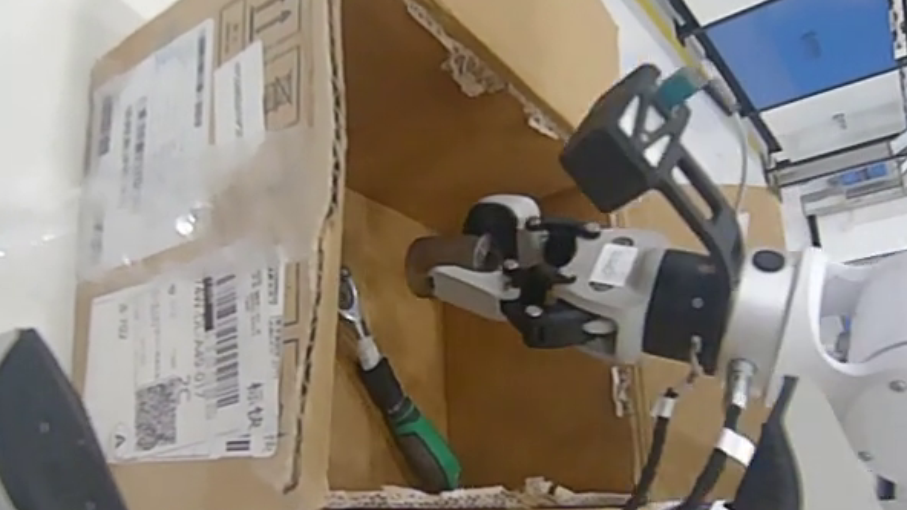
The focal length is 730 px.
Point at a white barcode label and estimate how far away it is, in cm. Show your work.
Pixel: (183, 357)
Edges: (181, 269), (188, 458)
Apparent size = √((188 − 181)² + (458 − 269)²) = 189 px
Physical size ≈ 7.8 cm
Depth = focal length × physical size / apparent size = 730 × 7.8 / 189 = 30.1 cm
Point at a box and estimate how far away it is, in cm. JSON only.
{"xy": [408, 54], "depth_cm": 36.9}
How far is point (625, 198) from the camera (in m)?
0.30
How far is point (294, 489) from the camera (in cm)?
24.1
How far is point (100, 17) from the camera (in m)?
0.38
